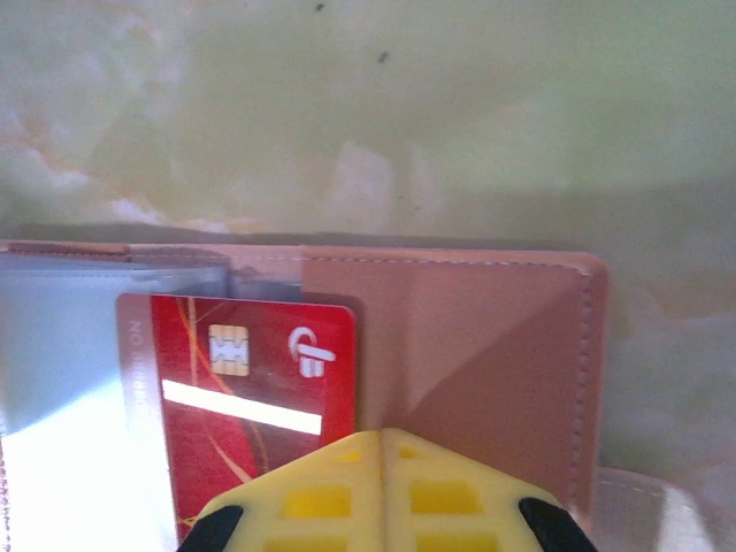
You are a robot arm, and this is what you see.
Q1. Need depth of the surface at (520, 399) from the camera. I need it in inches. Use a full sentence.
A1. In this image, the depth of the surface at (520, 399) is roughly 3.4 inches.

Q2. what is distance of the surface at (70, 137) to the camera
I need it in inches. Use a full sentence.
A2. The range from the camera to the surface at (70, 137) is 4.4 inches.

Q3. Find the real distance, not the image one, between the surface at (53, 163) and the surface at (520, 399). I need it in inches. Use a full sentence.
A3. The surface at (520, 399) lies at a distance from the surface at (53, 163) of about 5.0 inches.

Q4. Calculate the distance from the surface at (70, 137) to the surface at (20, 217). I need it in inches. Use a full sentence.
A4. The surface at (70, 137) and the surface at (20, 217) sit about 1.1 inches from each other.

